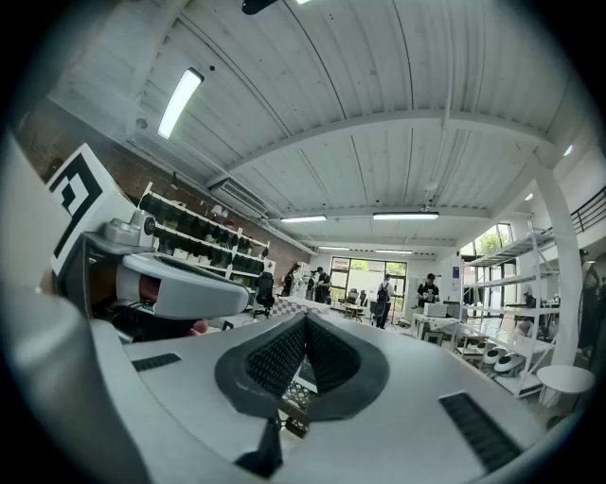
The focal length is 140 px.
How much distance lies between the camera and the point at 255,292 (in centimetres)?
351.4

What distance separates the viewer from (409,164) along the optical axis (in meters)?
1.647

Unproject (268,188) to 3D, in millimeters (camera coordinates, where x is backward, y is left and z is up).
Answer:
(-3032, 835, 1211)

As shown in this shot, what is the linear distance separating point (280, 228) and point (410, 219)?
4177mm

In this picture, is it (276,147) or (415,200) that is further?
(415,200)

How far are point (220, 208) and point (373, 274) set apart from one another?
16.935 ft

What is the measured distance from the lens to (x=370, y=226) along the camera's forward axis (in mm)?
3814

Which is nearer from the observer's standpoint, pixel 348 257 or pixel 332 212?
pixel 332 212

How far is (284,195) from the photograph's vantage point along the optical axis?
3188 mm

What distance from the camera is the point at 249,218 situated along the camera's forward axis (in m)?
3.954

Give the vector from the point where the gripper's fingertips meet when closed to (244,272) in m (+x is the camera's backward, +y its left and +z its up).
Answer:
(-3.157, 1.465, -0.675)

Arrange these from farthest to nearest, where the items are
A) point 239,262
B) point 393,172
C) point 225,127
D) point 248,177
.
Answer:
point 239,262 → point 248,177 → point 393,172 → point 225,127

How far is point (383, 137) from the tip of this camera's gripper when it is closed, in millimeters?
2123

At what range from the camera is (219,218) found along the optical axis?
112.36 inches

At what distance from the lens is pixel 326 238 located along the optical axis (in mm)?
5156

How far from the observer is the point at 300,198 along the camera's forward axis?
3219 millimetres

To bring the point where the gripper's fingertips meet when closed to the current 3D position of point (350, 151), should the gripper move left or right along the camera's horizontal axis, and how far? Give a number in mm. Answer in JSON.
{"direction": "right", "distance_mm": 638}

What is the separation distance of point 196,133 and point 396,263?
6484mm

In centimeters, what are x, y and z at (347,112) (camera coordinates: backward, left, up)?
(-123.6, -46.0, 146.3)

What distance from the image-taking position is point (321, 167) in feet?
7.191

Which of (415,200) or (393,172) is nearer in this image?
(393,172)

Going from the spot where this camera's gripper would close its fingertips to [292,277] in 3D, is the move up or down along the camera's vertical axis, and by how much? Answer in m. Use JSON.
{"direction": "down", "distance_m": 0.960}

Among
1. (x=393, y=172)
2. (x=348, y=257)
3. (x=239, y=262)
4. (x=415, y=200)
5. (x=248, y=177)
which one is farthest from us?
(x=348, y=257)

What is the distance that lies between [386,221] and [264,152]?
124.80 inches

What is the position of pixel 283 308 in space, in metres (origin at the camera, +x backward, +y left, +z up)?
(-2.201, 0.362, -1.080)

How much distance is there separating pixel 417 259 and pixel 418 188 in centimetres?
367.3

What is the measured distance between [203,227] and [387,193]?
3.593 meters
